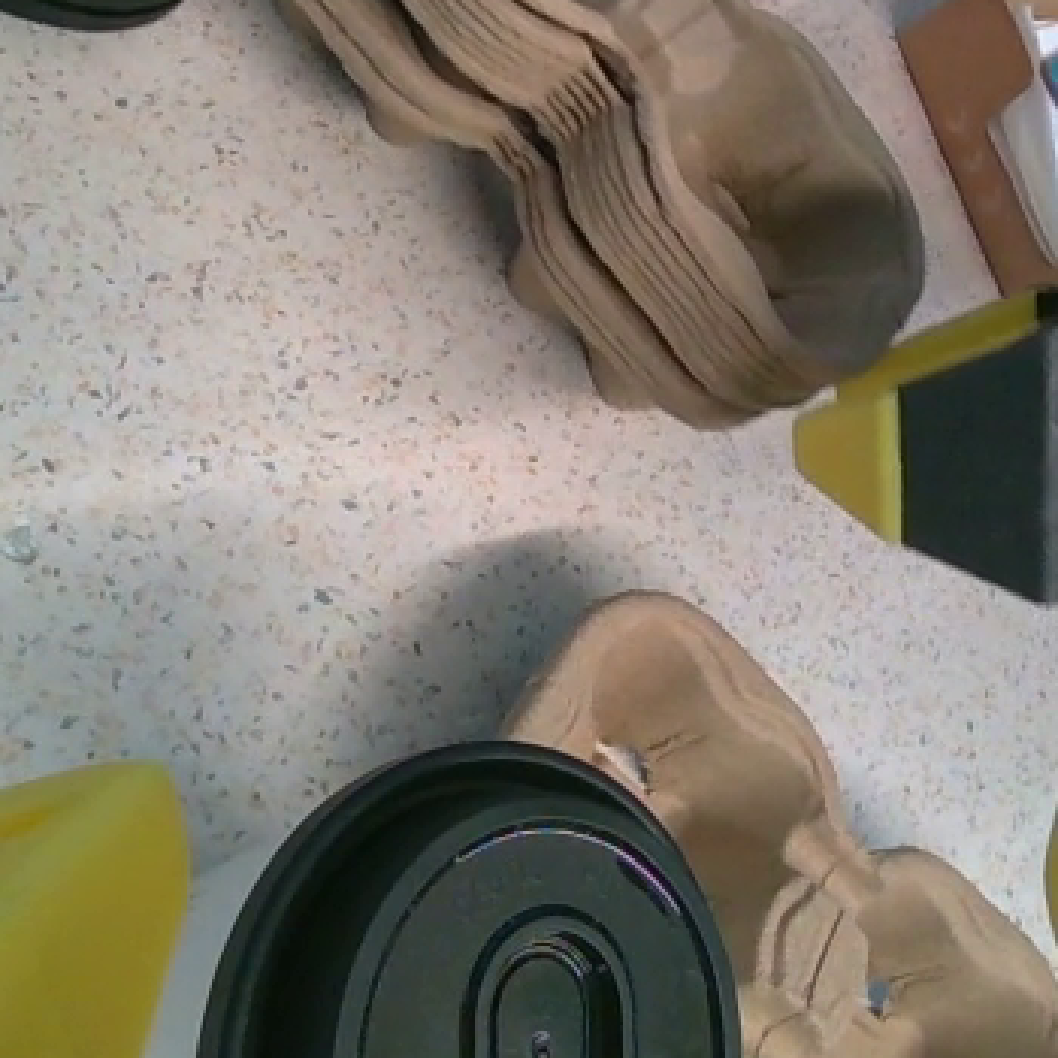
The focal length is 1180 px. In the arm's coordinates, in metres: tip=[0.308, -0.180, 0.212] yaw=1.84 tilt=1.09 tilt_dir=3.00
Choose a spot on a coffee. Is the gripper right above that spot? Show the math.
Coffee: pixel (479, 971)
Where the gripper would land: (18, 928)
Error right in the picture ≈ 0.037 m
Error up in the picture ≈ -0.008 m
Picture right, in the arm's axes = (cos(yaw), sin(yaw)) = (cos(1.84), sin(1.84)) = (-0.266, 0.964)
Picture up, in the arm's axes = (-sin(yaw), cos(yaw)) = (-0.964, -0.266)
Move = error right * picture right + error up * picture up = 0.037 * (-0.266, 0.964) + (-0.008) * (-0.964, -0.266) = (-0.002, 0.038) m
Target = tip + move = (0.308, -0.180) + (-0.002, 0.038) = (0.306, -0.142) m
Length of the move = sqrt((-0.002)^2 + 0.038^2) = 0.038 m
Lined up (within 0.02 m)? 0.038 >= 0.02, so no
